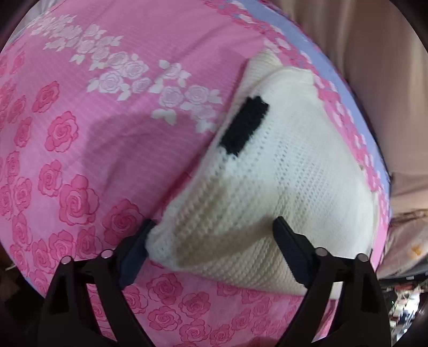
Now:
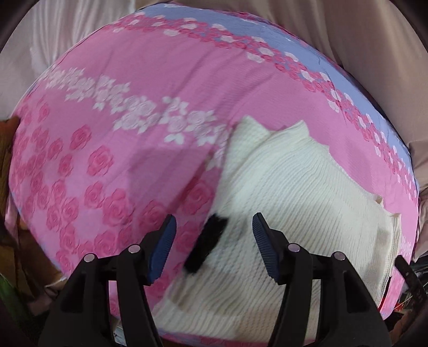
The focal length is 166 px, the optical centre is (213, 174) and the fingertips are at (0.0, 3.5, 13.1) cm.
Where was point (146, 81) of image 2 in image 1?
[143, 38]
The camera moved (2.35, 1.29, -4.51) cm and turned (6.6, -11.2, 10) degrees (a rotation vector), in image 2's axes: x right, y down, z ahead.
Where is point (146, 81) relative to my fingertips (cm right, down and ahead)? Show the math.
In image 1: (143, 38)
Lens distortion: too large to triangulate
Estimated depth: about 20.7 cm
Right of the camera: about -10.2 cm
Down from the camera: about -14.1 cm
From the fingertips = (right, down, depth) - fingertips = (-10.2, -14.1, 20.7) - (0.0, 3.5, 13.1) = (-10.2, -17.6, 7.6) cm
Between the fingers? no
